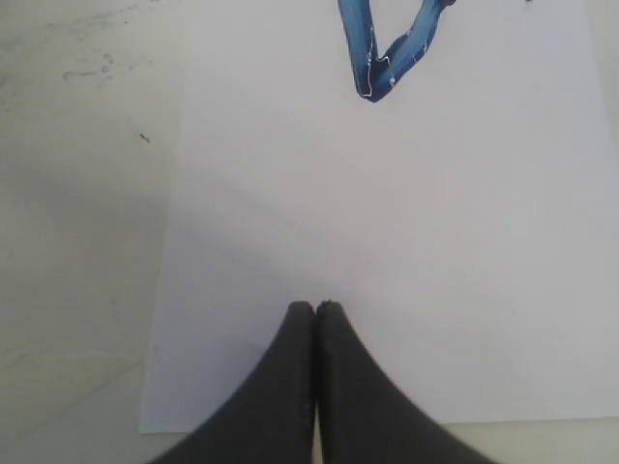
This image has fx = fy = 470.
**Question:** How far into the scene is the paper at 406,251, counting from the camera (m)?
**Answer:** 0.15 m

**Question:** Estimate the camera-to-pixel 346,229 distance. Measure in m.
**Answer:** 0.15 m

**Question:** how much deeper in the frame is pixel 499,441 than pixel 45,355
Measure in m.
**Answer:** 0.04 m

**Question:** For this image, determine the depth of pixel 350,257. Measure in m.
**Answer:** 0.14 m

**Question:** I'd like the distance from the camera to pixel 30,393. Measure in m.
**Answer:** 0.10 m

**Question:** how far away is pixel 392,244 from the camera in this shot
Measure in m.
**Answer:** 0.15 m

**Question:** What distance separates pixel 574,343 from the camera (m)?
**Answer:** 0.17 m

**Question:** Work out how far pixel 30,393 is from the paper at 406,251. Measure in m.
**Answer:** 0.11 m

